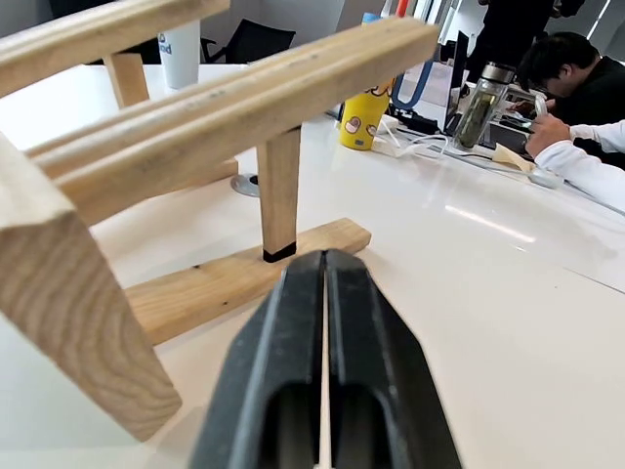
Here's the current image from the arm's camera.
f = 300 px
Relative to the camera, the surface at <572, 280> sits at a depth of 341 mm.
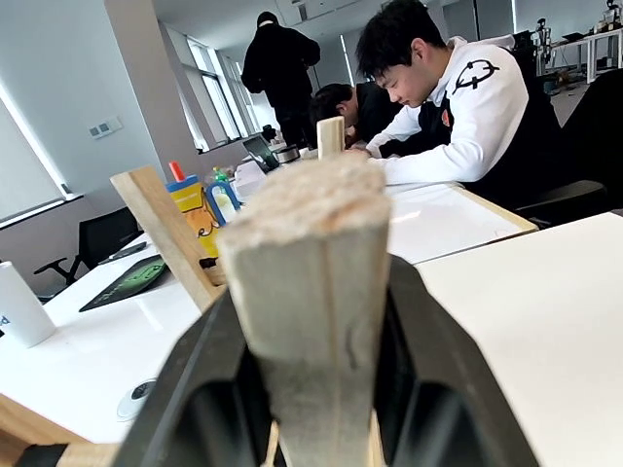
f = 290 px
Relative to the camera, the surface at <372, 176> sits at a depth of 68 mm.
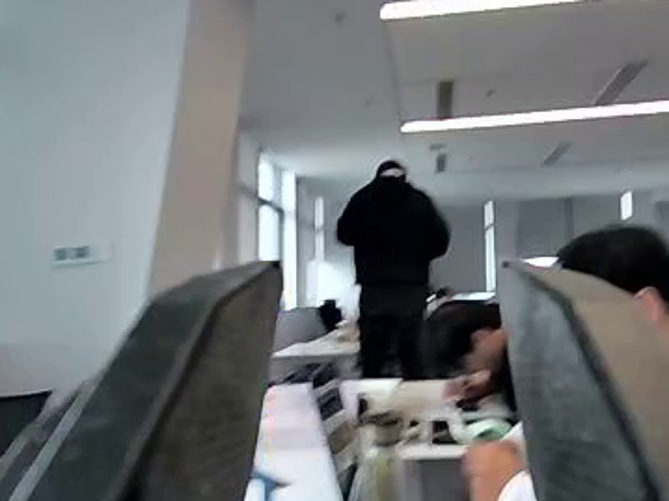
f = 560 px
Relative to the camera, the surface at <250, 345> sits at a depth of 86 mm.
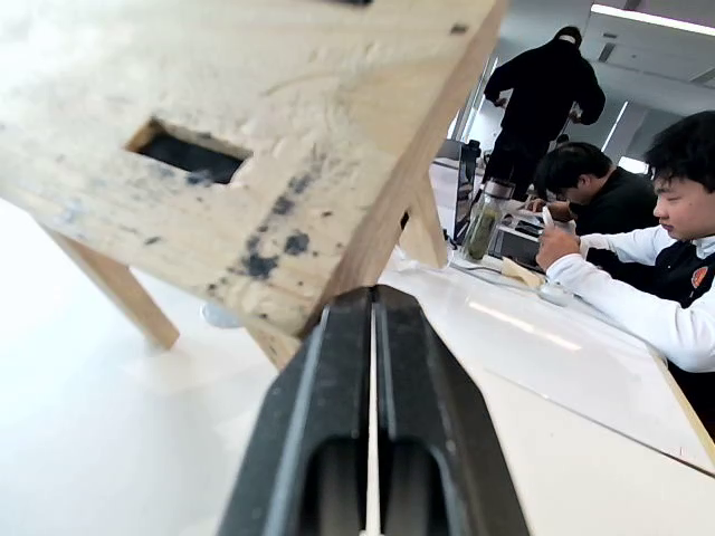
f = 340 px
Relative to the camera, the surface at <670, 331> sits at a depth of 575 mm.
